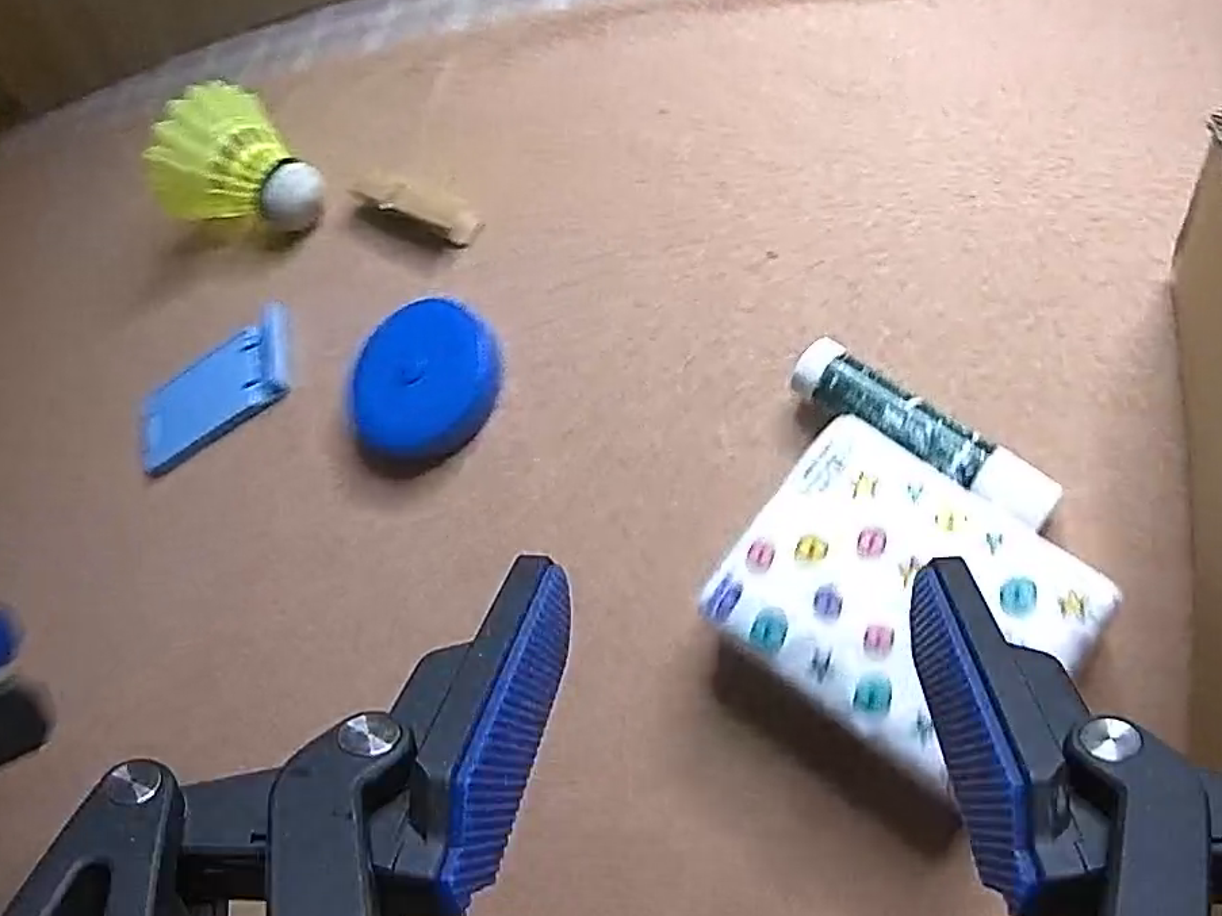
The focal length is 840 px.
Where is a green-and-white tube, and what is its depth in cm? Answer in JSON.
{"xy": [841, 383], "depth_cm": 19.9}
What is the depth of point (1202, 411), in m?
0.168
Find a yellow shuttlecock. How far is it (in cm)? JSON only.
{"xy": [217, 157], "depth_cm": 27.7}
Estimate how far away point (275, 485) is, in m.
0.248
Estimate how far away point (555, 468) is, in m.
0.224
